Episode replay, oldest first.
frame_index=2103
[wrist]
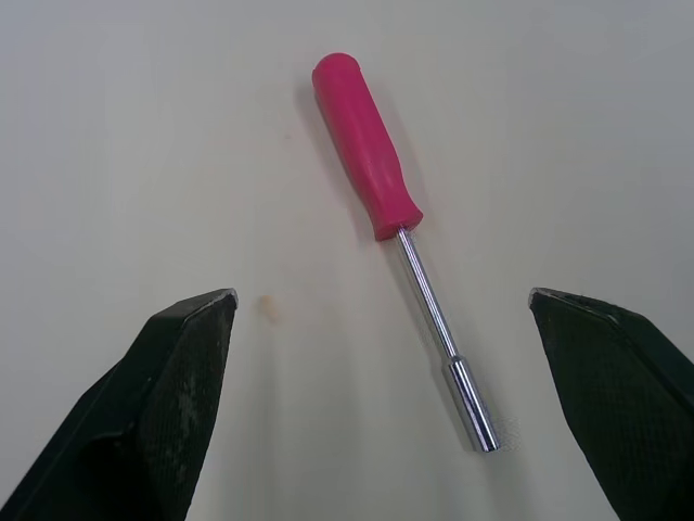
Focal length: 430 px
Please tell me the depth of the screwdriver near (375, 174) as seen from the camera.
17.0 cm.
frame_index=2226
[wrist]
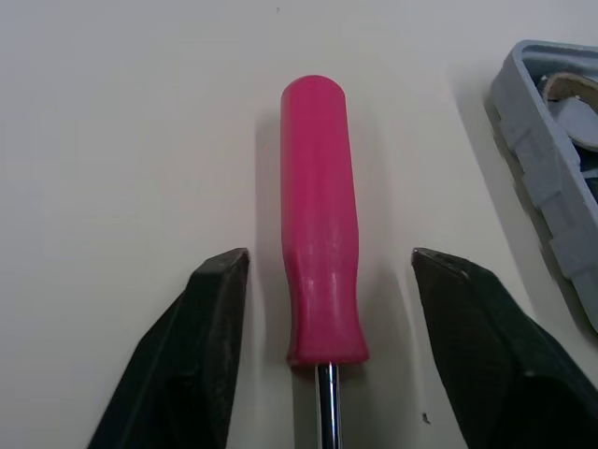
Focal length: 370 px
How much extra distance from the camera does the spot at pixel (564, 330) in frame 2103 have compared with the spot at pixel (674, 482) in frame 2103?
2.7 cm.
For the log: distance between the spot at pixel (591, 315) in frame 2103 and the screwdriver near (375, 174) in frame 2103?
10.8 cm.
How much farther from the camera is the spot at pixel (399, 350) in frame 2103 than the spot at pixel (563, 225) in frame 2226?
5.3 cm.
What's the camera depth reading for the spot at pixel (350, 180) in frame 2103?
18.5 cm.
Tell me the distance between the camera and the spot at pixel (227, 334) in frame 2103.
9.6 cm.
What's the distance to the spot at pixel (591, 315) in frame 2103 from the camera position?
7.8 cm.
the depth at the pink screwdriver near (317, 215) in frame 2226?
9.4 cm.
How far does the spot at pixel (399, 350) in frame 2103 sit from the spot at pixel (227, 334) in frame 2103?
8.3 cm.
